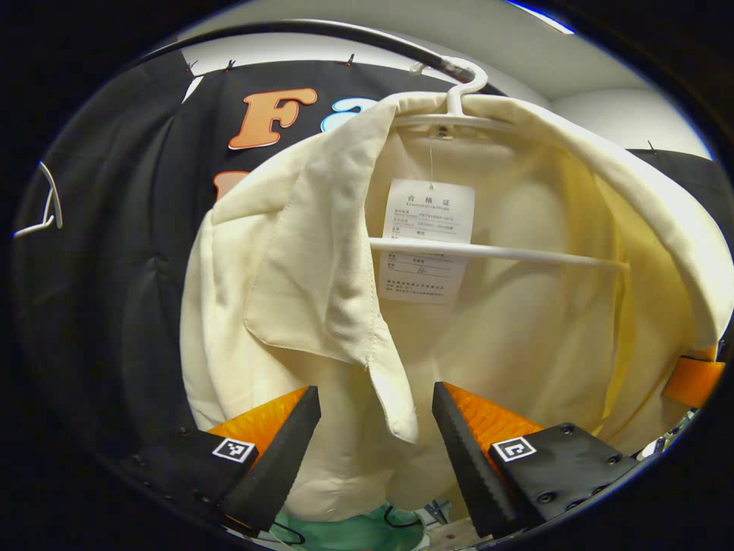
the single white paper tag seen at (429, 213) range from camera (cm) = 13.3
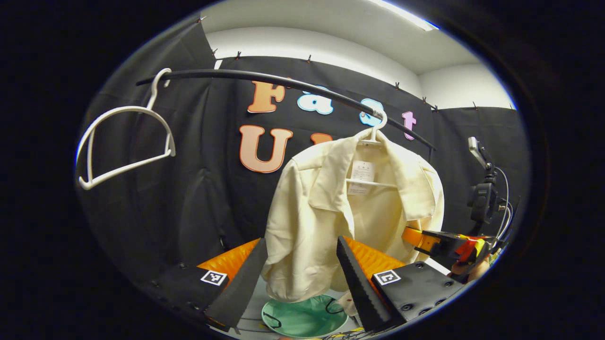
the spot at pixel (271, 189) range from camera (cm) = 89.0
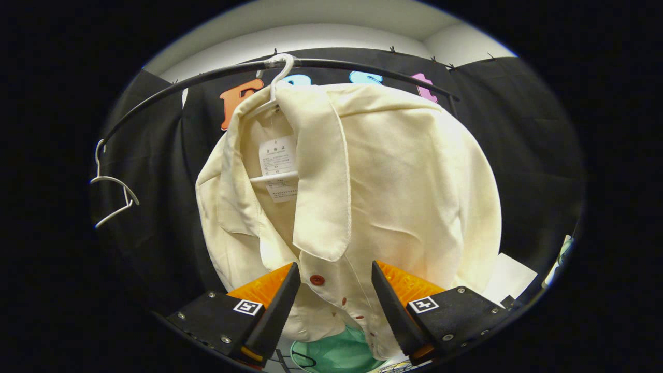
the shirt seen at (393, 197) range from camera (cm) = 12.8
